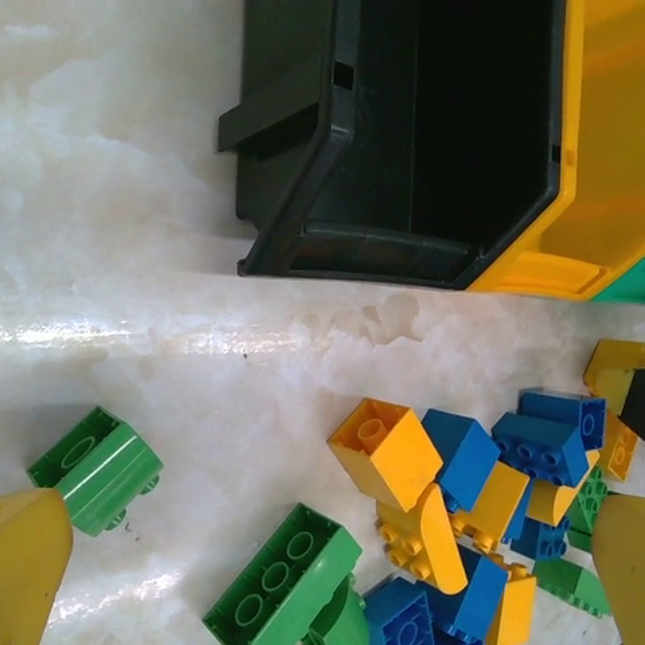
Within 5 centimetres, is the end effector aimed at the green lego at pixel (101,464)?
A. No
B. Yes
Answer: A.
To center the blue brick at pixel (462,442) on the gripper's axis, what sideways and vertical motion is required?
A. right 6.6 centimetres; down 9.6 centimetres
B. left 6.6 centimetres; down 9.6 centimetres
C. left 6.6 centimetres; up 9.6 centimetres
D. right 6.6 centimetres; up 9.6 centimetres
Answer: A.
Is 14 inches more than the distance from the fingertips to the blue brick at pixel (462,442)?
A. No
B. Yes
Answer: B.
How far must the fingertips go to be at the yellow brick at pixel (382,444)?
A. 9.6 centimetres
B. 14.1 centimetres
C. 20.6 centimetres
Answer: B.
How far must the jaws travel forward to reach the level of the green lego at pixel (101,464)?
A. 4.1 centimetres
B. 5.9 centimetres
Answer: B.
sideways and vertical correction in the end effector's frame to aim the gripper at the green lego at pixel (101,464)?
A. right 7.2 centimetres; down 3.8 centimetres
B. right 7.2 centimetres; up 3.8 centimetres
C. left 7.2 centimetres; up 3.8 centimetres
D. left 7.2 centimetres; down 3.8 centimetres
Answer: D.
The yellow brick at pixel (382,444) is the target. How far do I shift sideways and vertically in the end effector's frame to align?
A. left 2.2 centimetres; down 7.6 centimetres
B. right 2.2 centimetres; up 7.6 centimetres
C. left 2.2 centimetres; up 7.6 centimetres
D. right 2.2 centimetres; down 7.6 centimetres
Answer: D.
